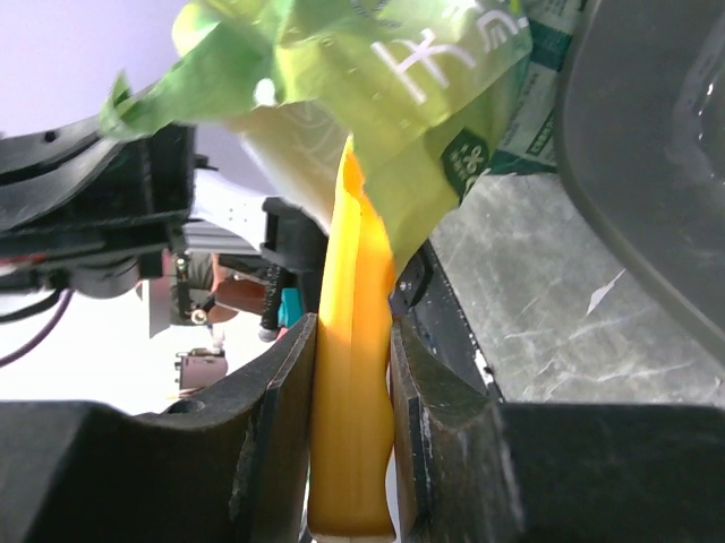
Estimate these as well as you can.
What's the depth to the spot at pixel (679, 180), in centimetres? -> 19.3
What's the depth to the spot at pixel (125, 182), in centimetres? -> 23.6
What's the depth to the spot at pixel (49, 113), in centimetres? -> 59.0
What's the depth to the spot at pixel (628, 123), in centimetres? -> 19.4
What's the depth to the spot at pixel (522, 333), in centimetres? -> 31.2
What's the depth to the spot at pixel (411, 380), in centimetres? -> 8.8
